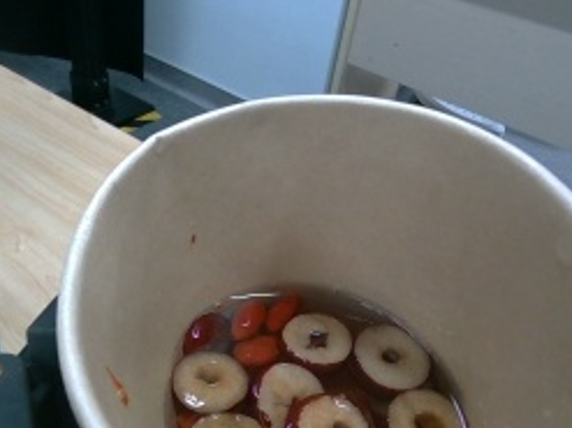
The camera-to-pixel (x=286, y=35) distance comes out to 1.57m.
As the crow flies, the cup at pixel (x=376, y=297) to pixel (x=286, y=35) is 1.54m.
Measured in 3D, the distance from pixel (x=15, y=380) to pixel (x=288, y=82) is 1.65m.
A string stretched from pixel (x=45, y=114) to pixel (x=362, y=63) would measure 1.12m.
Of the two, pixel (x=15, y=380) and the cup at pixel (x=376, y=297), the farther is the cup at pixel (x=376, y=297).
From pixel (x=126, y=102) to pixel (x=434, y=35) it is 1.04m.
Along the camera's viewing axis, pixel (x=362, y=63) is 1.51m out.
